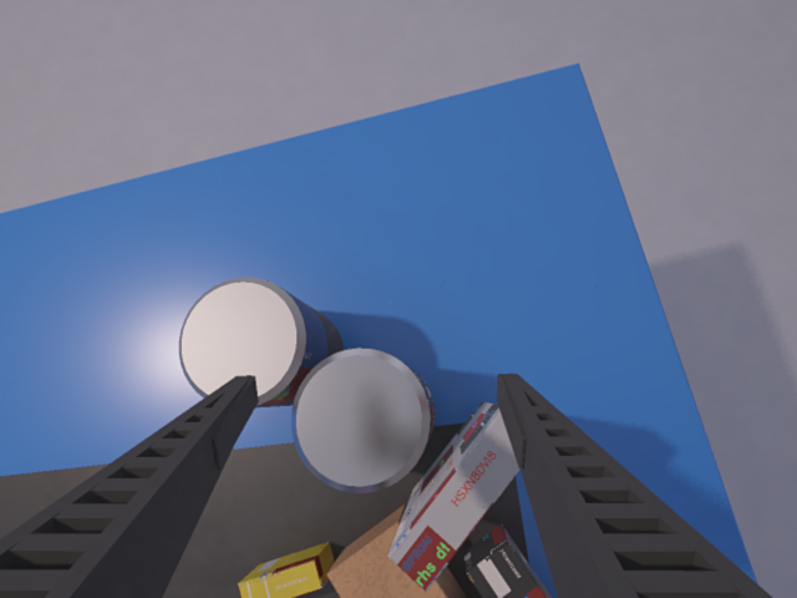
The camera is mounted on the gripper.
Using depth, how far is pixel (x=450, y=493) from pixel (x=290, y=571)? 17 centimetres
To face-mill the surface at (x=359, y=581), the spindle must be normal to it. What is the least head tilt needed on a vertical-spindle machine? 0°
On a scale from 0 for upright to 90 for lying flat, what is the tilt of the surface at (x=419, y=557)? 90°
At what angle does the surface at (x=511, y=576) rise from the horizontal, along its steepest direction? 0°
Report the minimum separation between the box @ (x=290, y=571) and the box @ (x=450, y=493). 7 centimetres
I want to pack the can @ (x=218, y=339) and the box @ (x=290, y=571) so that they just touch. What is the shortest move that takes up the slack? 10 centimetres
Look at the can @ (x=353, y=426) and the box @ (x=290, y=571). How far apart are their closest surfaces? 6 centimetres
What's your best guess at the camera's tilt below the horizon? 77°
